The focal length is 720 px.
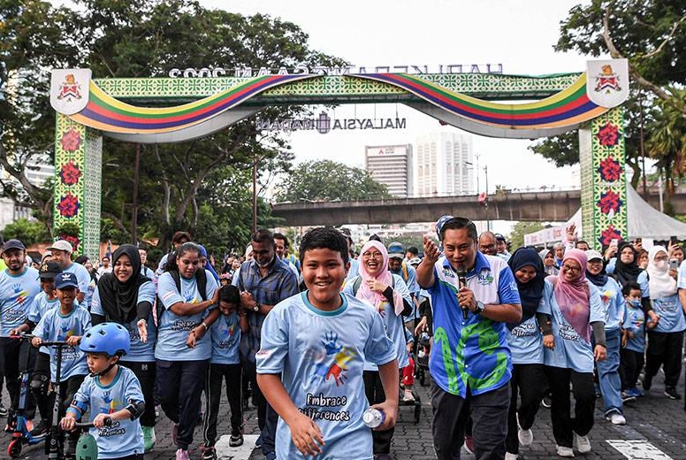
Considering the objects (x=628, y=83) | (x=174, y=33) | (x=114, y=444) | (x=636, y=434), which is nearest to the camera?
(x=114, y=444)

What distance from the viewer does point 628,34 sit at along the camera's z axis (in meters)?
25.1

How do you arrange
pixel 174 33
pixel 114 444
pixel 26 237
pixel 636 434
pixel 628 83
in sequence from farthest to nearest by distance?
pixel 26 237
pixel 174 33
pixel 628 83
pixel 636 434
pixel 114 444

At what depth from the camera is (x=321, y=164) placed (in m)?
74.7

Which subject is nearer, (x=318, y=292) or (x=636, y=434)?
(x=318, y=292)

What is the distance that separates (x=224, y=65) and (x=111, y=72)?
12.0 feet

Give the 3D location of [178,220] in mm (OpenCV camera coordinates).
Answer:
(-6587, -375, 28808)

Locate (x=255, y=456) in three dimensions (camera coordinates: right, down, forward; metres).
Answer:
(-0.74, 1.91, 6.12)

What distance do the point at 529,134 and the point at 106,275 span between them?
14.9 meters

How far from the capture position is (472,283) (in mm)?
4390

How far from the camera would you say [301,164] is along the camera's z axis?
7333 centimetres

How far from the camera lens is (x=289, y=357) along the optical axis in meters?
2.99

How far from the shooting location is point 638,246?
12.0 m

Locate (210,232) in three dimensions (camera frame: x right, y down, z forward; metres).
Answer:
(-6.89, 0.11, 37.61)

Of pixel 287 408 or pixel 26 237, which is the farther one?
pixel 26 237

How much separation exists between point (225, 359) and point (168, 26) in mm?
19554

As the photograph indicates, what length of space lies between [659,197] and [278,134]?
22164 mm

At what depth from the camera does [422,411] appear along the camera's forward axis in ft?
26.7

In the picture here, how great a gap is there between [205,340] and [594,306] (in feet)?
11.0

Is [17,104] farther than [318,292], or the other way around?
[17,104]

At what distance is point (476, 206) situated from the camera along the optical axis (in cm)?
4566

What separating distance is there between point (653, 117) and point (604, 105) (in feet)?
52.0

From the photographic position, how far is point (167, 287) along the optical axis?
18.9 ft
